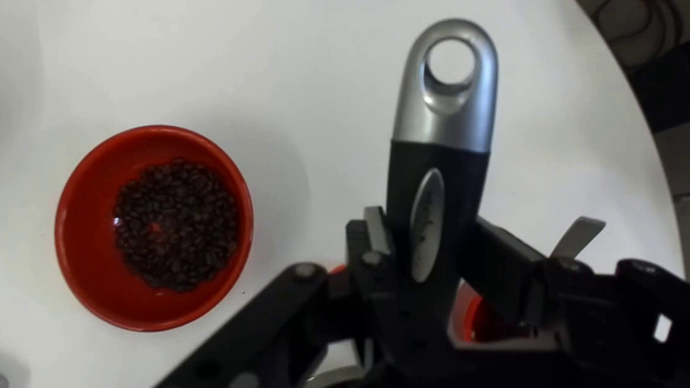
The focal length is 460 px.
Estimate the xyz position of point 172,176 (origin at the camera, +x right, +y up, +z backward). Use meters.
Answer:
(-0.156, 0.016, -0.408)

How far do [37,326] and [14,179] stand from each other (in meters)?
0.14

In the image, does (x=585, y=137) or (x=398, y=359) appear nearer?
(x=398, y=359)

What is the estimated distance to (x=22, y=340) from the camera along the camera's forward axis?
0.41 meters

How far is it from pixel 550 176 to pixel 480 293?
0.957ft

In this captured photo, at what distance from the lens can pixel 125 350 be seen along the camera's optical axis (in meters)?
0.41

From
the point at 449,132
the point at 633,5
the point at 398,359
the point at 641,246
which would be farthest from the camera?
the point at 633,5

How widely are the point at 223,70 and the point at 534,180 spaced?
0.30m

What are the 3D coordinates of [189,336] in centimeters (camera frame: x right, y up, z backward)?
(-14.0, -12.8, -40.8)

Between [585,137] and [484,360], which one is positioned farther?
[585,137]

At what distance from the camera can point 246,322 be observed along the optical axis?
0.330ft

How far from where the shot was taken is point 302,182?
1.369ft

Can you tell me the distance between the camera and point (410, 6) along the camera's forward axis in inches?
16.83

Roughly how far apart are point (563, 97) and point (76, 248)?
0.44 m

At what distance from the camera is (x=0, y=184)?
1.404 feet

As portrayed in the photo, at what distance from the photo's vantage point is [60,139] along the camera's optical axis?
43.1cm

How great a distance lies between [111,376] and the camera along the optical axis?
407 millimetres

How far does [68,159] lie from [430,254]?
0.41 meters

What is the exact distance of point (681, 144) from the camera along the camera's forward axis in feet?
3.70

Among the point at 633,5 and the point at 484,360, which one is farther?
the point at 633,5

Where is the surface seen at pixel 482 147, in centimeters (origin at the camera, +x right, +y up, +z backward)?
(4.3, 1.5, -14.5)

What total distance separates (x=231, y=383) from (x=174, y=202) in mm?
352

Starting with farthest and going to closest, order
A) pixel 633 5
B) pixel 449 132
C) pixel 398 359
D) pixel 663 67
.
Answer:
1. pixel 633 5
2. pixel 663 67
3. pixel 449 132
4. pixel 398 359
